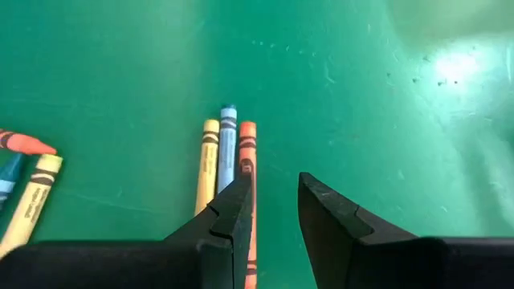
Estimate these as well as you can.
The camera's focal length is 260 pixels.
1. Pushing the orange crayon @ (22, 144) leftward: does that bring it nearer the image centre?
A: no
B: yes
A
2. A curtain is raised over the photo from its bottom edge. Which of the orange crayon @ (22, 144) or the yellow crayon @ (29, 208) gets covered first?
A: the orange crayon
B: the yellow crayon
B
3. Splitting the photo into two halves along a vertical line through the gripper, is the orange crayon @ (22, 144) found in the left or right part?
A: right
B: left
B
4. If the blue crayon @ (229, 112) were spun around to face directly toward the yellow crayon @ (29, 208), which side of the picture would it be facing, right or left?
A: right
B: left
B
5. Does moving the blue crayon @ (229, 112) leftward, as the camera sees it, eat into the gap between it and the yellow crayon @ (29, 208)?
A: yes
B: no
A
